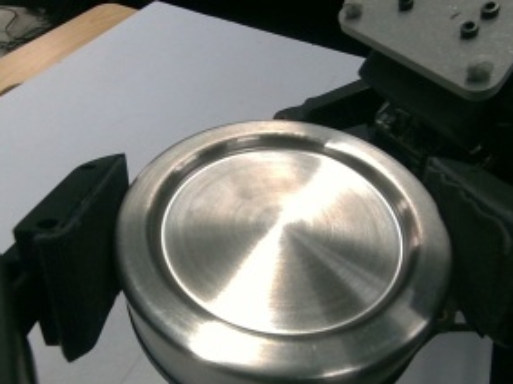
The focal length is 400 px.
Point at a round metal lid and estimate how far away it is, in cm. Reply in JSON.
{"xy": [283, 249], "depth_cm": 8.4}
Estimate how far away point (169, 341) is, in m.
0.07
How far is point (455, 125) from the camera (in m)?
0.13
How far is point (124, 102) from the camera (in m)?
0.42
